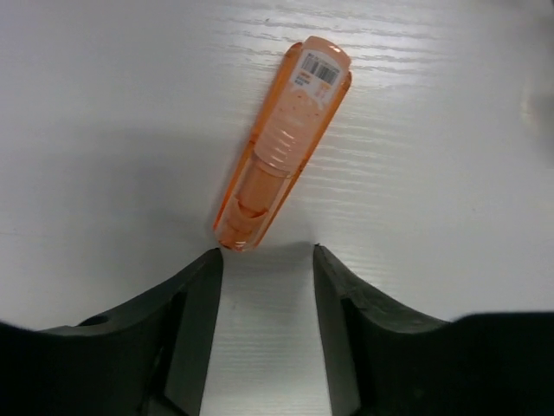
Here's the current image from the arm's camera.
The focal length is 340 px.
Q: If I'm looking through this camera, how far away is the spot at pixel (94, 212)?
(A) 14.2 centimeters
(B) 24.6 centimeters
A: (A) 14.2 centimeters
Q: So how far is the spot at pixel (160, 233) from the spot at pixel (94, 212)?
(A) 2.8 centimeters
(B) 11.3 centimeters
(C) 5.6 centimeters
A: (A) 2.8 centimeters
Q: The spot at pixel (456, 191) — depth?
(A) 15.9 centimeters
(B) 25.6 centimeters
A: (A) 15.9 centimeters
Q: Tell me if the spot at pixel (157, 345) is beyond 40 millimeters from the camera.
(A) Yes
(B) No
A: (A) Yes
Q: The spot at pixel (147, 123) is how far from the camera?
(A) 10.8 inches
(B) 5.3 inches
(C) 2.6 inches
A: (B) 5.3 inches
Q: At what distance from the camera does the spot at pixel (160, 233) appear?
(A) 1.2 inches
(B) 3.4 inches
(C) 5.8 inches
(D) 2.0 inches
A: (C) 5.8 inches
